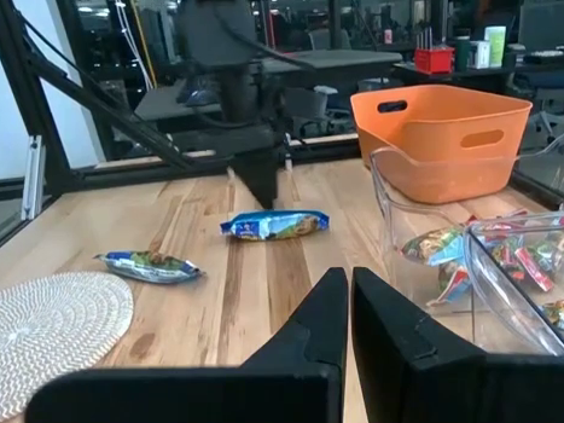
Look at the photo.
Input: How do the point at (x=487, y=233) and the point at (x=79, y=175) compare, which is closer to the camera?
(A) the point at (x=79, y=175)
(B) the point at (x=487, y=233)
Output: B
Input: the depth at the point at (x=106, y=25)?
(A) 3.368 metres
(B) 7.101 metres
Output: A
Input: Which is at less depth: the point at (x=50, y=172) or the point at (x=475, y=180)?
(A) the point at (x=50, y=172)
(B) the point at (x=475, y=180)
Output: B
Input: camera to the point at (x=481, y=40) distance pls
(A) 3.491 metres
(B) 5.131 metres
(C) 2.376 metres
Output: C
Input: Would you say the point at (x=153, y=262) sits under 0.2 metres away from the camera?
(A) No
(B) Yes
Output: A
